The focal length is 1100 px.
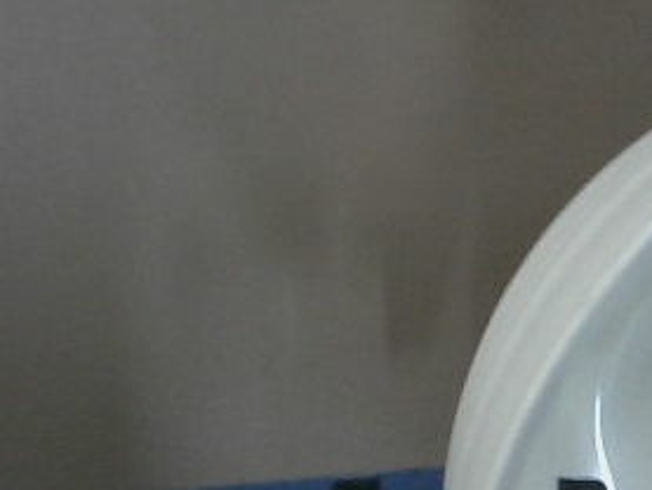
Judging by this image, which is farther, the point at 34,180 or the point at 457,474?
the point at 34,180

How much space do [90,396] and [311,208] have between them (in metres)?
0.053

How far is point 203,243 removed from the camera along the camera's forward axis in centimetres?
20.0

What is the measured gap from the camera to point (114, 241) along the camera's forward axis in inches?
7.78

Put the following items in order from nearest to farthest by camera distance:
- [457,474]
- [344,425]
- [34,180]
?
[457,474] < [34,180] < [344,425]

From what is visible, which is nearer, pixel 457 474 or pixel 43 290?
pixel 457 474

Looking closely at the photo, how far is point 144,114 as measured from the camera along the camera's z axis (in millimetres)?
190

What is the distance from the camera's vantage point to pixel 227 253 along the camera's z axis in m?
0.201

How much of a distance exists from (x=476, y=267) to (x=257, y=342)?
1.69 inches

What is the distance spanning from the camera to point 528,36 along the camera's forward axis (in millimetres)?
193

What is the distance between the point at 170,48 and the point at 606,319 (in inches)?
3.47

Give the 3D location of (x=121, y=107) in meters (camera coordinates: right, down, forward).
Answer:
(-0.035, -0.024, 0.190)

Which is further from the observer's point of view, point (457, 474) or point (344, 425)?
point (344, 425)

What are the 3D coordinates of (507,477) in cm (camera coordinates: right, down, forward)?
(2.6, 3.3, 15.8)

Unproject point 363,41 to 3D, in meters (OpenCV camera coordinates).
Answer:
(0.007, -0.036, 0.190)

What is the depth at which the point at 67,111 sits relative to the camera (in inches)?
7.44

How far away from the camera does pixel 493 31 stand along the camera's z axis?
19.2cm

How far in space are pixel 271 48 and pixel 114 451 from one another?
0.081 m

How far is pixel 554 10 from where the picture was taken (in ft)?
0.628

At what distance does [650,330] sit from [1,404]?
0.118 meters

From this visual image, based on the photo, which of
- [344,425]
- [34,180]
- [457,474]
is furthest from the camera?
[344,425]

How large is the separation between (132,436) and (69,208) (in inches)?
1.79

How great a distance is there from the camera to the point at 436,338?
8.29 inches
